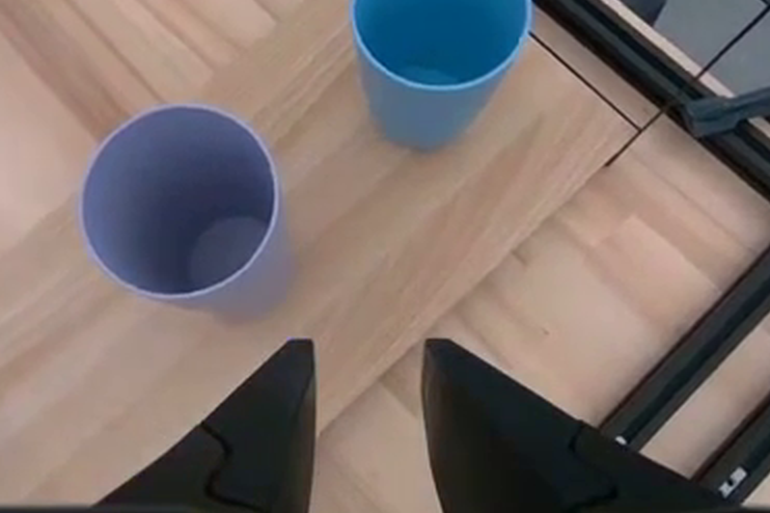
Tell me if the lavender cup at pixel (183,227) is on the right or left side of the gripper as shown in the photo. left
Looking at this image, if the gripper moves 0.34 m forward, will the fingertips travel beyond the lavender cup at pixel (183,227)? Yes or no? yes
